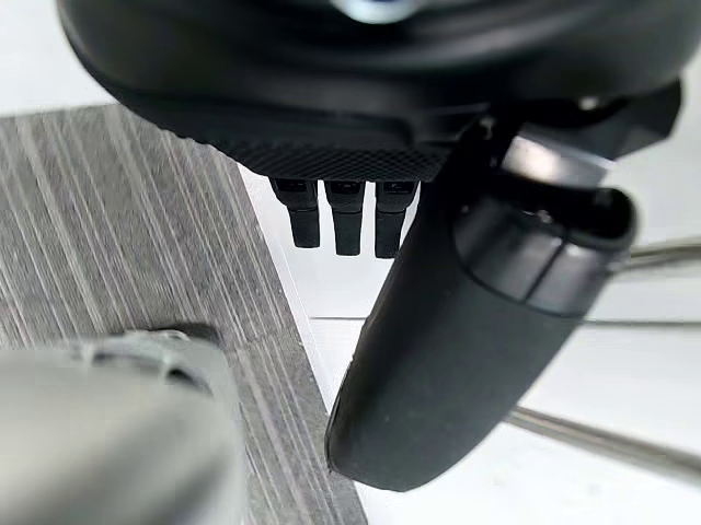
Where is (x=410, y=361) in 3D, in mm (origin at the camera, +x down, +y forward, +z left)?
(16, 62, -8)

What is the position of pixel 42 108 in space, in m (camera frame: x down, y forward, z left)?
(-0.262, 0.496, 0.505)

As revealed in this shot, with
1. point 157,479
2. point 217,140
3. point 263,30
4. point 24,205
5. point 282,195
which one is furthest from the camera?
point 24,205

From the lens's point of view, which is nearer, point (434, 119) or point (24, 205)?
point (434, 119)

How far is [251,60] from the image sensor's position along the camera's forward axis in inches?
1.73

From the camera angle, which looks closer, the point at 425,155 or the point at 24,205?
the point at 425,155

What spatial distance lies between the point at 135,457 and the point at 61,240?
0.538 m

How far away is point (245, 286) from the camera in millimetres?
610

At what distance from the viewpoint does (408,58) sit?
4.3cm

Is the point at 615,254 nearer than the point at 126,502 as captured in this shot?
Yes

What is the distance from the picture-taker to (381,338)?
2.62 inches

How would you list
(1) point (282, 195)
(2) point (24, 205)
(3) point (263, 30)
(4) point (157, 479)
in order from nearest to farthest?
(3) point (263, 30), (1) point (282, 195), (4) point (157, 479), (2) point (24, 205)

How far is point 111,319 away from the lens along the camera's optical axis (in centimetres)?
52.3

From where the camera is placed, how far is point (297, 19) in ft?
0.130

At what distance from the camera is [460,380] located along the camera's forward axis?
62mm

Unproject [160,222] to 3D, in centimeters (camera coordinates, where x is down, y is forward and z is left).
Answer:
(-9.4, 56.4, 35.5)

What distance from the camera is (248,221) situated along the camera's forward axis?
2.046 ft

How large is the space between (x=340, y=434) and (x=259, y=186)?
551mm

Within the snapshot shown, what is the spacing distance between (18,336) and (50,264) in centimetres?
11.5

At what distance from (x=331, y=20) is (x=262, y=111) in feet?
0.056

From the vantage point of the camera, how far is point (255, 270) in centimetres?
62.1

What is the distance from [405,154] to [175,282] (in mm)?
601

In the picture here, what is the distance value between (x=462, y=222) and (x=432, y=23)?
25 mm
